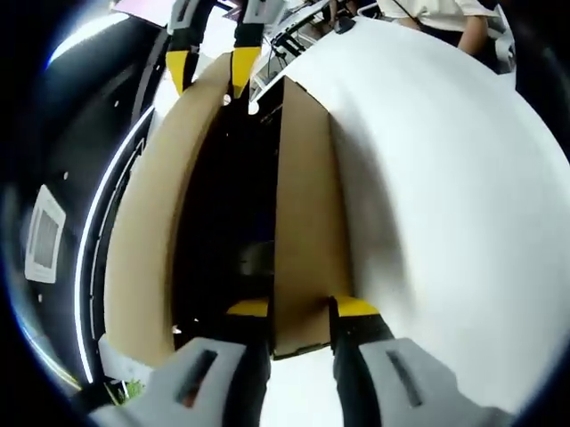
Of point <331, 120> and the white round table @ <444, 205>, the shallower in depth is the white round table @ <444, 205>.
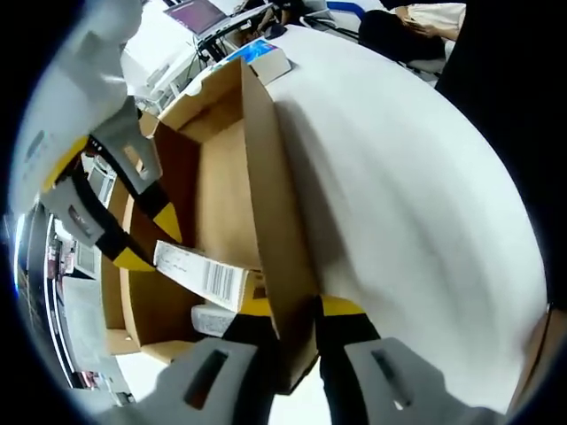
Of the white table @ <399, 195> and the blue-and-white box @ <262, 59>, the shallower in depth is the white table.
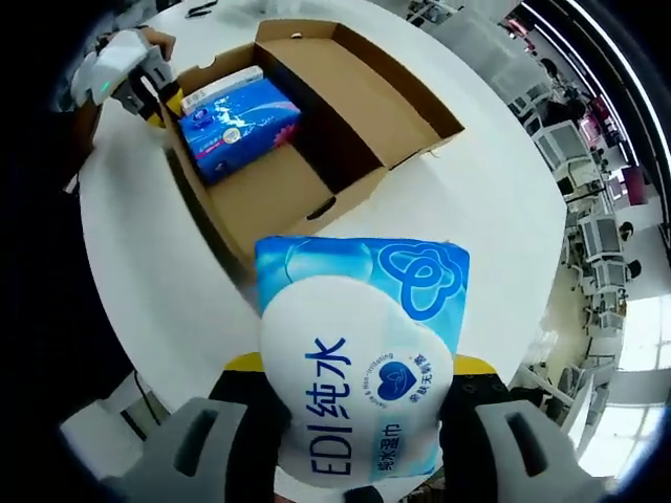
Of point <429, 137> and the light blue wipes pack @ <363, 361>, the shallower in depth is the light blue wipes pack @ <363, 361>.
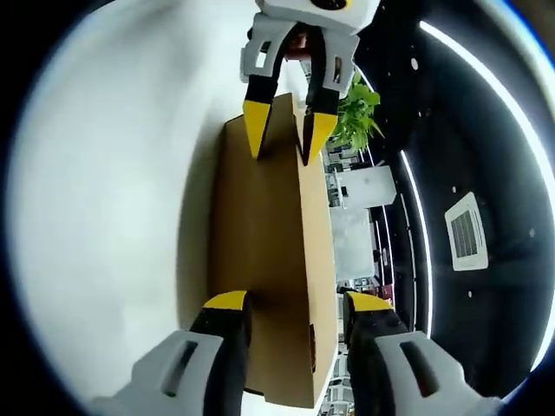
Of the green plant @ <356, 117> and the box @ <269, 225>, the shallower in depth is the box.
